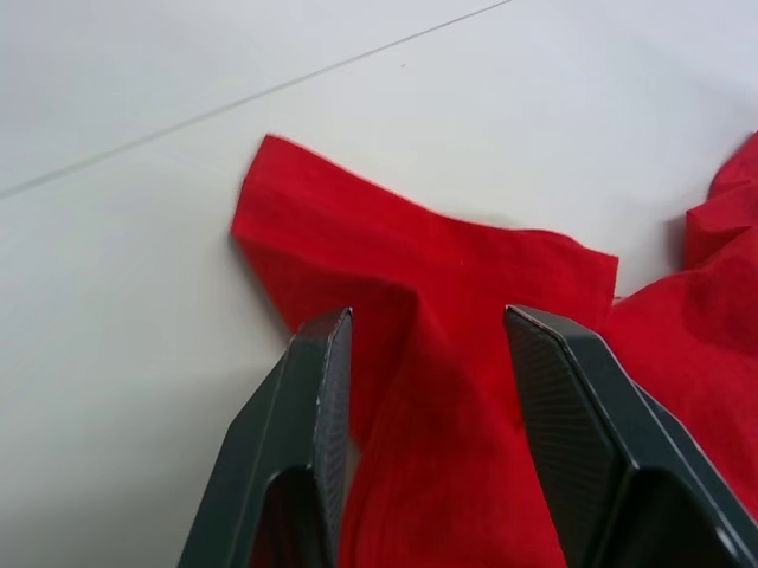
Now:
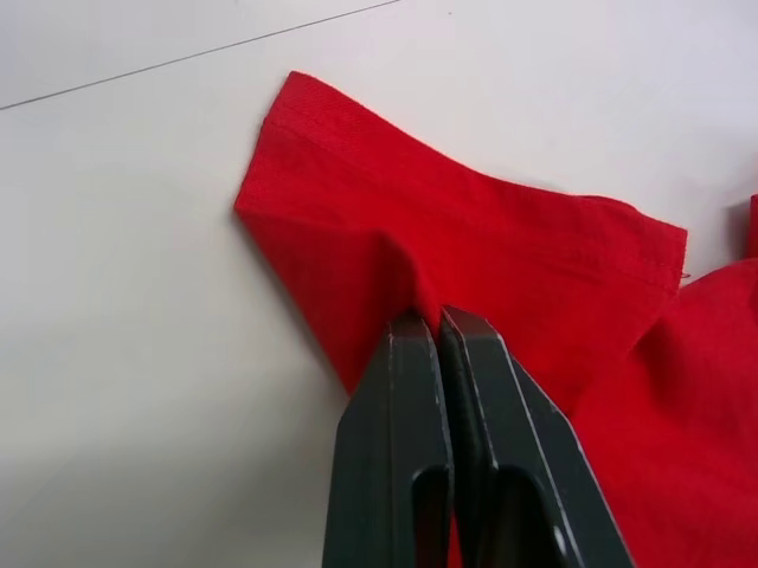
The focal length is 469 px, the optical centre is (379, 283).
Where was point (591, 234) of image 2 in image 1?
[535, 263]
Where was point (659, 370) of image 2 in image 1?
hidden
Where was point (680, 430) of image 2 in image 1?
hidden
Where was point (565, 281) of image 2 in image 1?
hidden
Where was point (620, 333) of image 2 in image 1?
hidden
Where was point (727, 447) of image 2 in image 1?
hidden
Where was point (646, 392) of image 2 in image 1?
hidden
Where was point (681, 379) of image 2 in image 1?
hidden
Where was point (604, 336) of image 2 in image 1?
hidden
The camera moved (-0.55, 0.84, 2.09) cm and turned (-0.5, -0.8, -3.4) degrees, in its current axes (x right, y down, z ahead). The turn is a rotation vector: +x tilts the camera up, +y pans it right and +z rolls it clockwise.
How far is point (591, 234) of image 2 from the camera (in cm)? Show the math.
Same point in image 1: (535, 263)
Lens distortion: small
With the camera's turn undone = (535, 263) rotated by (0.5, 0.8, 3.4) degrees = (543, 268)
Disparity in x = 543 - 591 = -48 px
Pixels from centre = 543 - 379 = 164 px
Depth = (focal length * move right - pixels from centre * move ahead) / disparity = (469 * (-0.55) - 164 * 2.09) / (-48) = (-257.95 - 342.76) / (-48) = -600.71 / (-48) = 12.5 cm
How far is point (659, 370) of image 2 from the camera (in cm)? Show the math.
Same point in image 1: hidden, so can't triangulate
Depth by eye ≈ 11.9 cm
